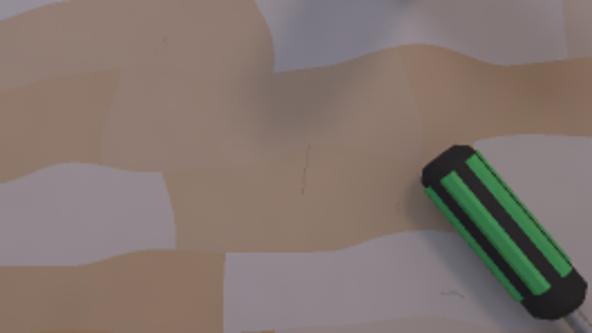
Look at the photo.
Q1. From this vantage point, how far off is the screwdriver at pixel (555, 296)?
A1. 20.5 cm.

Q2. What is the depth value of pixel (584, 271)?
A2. 22.3 cm.

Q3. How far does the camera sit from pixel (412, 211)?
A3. 22.4 cm.

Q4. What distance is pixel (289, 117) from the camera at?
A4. 22.6 cm.

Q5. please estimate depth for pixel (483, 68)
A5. 22.6 cm.

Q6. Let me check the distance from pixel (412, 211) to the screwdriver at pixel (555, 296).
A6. 4.6 cm.

